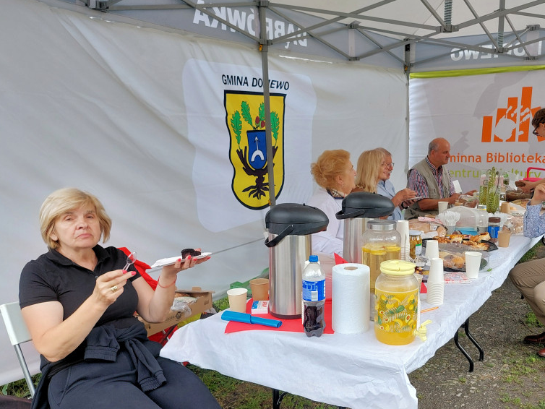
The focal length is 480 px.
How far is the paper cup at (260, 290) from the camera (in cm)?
204.1
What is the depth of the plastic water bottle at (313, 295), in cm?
165.7
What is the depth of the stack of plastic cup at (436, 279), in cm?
203.1
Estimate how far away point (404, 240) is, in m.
2.36
